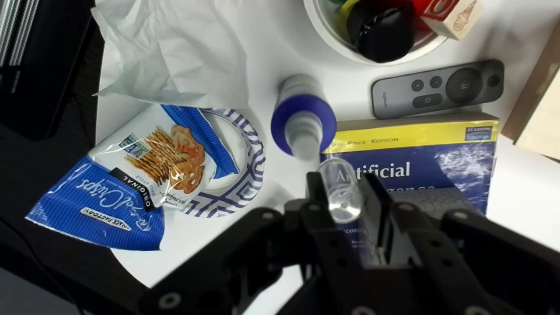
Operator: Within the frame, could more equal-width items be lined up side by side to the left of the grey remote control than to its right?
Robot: yes
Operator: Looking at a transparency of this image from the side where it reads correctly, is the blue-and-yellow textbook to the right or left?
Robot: right
